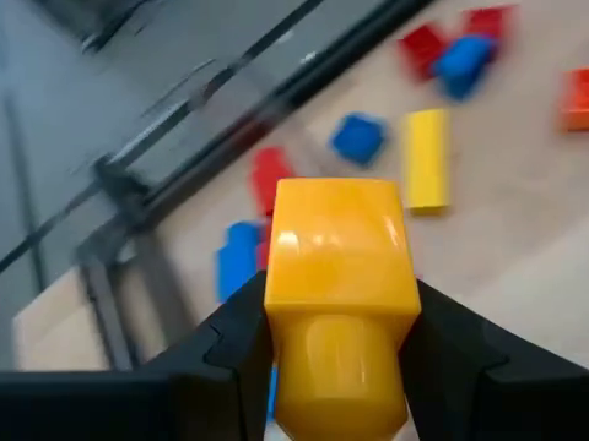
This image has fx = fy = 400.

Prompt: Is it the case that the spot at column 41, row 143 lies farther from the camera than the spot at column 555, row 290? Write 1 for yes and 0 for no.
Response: 1

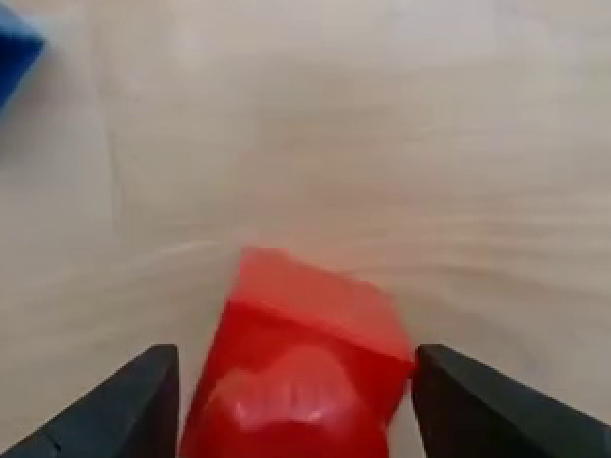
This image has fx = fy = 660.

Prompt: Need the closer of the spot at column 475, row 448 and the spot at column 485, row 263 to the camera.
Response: The spot at column 475, row 448

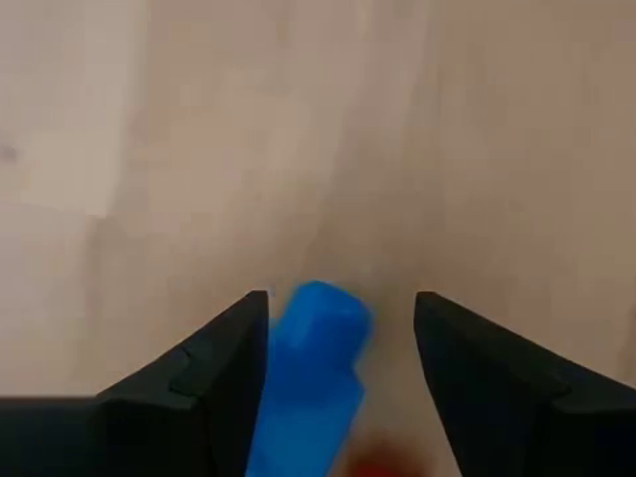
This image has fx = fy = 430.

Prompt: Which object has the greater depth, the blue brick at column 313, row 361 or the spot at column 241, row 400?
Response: The blue brick at column 313, row 361

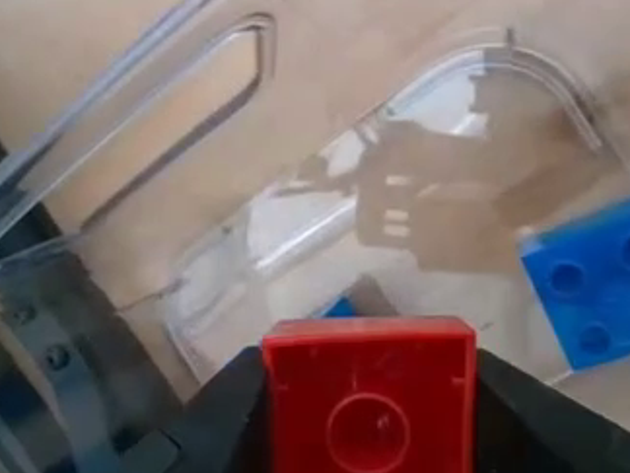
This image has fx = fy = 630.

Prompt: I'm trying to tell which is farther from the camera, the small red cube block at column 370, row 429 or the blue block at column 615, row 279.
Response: The blue block

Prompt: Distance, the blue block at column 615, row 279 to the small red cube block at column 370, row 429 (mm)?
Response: Approximately 84 mm

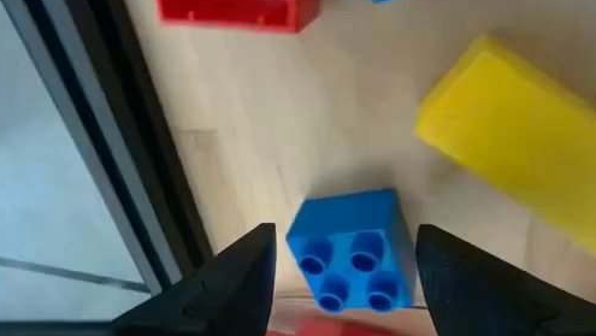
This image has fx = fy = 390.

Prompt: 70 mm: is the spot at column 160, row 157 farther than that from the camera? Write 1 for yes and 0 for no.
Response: 1

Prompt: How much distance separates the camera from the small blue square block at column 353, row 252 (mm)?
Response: Approximately 103 mm

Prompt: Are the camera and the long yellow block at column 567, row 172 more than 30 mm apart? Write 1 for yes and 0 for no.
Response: 1

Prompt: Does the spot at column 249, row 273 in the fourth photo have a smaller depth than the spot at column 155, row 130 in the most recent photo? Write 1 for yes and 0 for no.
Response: 0

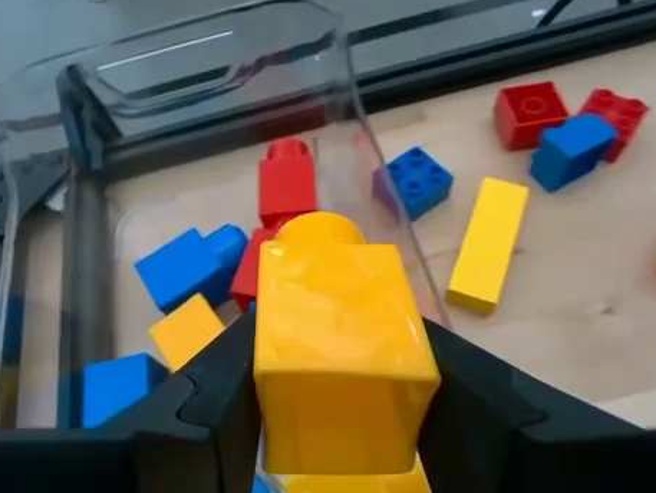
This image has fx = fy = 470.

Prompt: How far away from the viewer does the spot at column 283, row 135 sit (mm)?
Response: Approximately 318 mm

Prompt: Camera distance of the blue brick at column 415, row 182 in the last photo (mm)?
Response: Approximately 268 mm

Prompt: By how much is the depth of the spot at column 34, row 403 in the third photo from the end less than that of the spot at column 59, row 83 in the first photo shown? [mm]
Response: 1976 mm

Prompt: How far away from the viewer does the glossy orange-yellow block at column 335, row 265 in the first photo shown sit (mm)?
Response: Approximately 84 mm

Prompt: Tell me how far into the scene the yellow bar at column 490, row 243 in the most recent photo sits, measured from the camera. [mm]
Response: Approximately 254 mm

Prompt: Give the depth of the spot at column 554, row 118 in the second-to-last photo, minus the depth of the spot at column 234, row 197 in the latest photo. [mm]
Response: -221 mm

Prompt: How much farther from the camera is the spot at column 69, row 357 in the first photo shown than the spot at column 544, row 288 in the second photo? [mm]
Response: 220 mm

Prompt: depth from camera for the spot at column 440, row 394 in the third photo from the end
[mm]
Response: Approximately 90 mm

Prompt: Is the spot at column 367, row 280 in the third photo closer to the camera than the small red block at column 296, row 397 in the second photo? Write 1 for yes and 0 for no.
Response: 0

